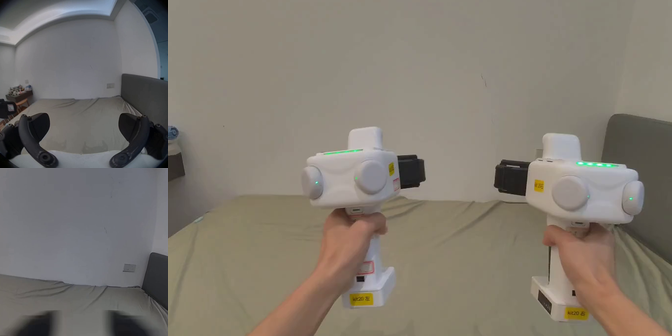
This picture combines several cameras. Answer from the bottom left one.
From the viewpoint of this photo, pixel (114, 295) is 112.8 centimetres away.
From the viewpoint of this photo, pixel (64, 333) is 55.9 centimetres away.
From the viewpoint of this photo, pixel (44, 199) is 103.5 centimetres away.
